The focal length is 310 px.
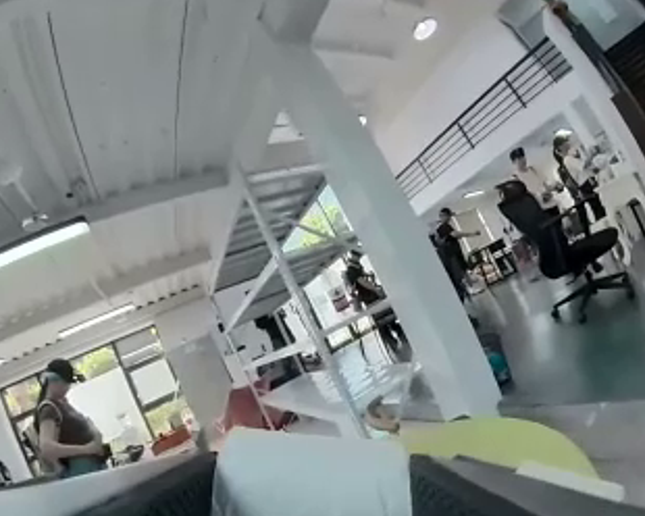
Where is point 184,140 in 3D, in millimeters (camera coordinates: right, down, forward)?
(-1166, -1032, 2527)

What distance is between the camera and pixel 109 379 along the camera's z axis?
4379mm

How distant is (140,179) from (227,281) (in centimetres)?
128.9

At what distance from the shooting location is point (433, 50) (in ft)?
22.24

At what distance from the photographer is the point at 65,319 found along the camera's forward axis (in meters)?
3.75

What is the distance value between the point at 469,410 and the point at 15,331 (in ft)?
17.81

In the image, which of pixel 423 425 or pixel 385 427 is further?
pixel 423 425

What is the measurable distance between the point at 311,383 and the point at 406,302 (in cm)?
159.9

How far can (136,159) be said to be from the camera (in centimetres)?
240.5

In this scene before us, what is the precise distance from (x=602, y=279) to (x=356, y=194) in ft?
6.43

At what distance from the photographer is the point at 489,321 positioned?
3.11 metres

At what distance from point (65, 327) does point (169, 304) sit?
174.6 cm

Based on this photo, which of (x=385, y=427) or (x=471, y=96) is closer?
(x=385, y=427)

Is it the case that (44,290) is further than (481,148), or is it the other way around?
(481,148)

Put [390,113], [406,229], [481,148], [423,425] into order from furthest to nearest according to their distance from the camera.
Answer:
[390,113]
[481,148]
[423,425]
[406,229]

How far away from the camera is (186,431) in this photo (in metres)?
1.84

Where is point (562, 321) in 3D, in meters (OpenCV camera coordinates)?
(1.818, 0.424, 2.026)

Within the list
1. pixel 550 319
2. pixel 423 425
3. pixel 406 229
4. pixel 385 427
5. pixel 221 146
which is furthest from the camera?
pixel 221 146

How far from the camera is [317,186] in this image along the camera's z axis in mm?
2074

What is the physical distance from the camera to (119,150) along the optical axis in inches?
87.47

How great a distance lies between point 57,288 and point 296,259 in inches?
146.77

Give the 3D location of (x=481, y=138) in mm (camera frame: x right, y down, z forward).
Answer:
(3527, -2731, 6574)

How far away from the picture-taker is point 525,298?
3.25 m
